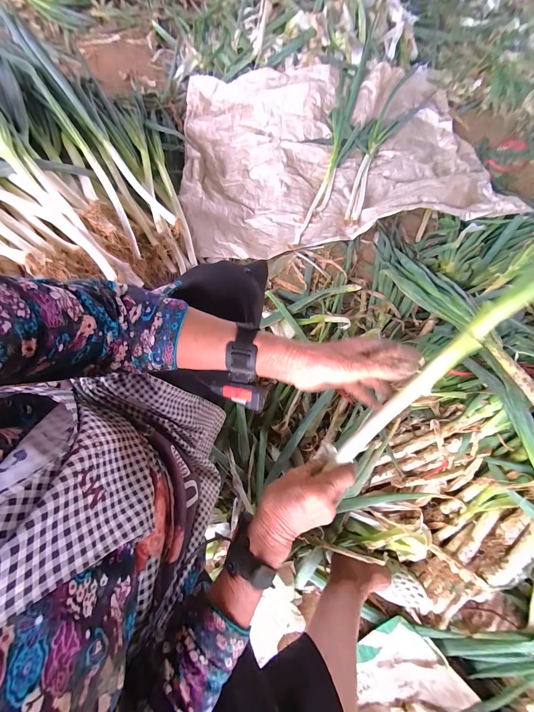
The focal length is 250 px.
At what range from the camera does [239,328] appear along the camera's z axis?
29.7 cm

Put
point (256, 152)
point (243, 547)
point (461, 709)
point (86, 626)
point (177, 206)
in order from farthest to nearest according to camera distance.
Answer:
point (256, 152), point (177, 206), point (461, 709), point (243, 547), point (86, 626)

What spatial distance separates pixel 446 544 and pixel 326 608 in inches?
13.93

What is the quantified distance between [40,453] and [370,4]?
1649mm

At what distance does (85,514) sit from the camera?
201mm

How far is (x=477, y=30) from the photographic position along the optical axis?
44.99 inches

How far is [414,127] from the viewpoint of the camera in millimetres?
1130

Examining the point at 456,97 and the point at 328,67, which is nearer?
the point at 328,67

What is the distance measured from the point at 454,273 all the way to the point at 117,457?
3.494 feet

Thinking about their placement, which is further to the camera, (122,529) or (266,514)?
(266,514)

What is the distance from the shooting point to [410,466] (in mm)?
628

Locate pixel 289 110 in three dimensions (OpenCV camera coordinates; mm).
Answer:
(91, -990, 1027)

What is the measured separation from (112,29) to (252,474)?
99.87 inches

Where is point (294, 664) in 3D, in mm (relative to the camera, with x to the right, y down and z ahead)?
(44, 506, 418)

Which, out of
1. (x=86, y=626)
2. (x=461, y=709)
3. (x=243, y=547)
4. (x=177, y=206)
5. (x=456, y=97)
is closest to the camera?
(x=86, y=626)

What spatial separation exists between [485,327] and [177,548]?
43.8cm

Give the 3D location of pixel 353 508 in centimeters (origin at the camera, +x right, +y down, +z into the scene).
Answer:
(20.8, 36.6, 61.3)

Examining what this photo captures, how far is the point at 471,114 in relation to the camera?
48.61 inches

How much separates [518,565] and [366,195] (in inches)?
47.82

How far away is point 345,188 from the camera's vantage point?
3.397 ft

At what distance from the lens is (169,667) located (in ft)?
0.808

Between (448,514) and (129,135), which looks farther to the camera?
(129,135)

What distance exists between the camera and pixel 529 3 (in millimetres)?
1197
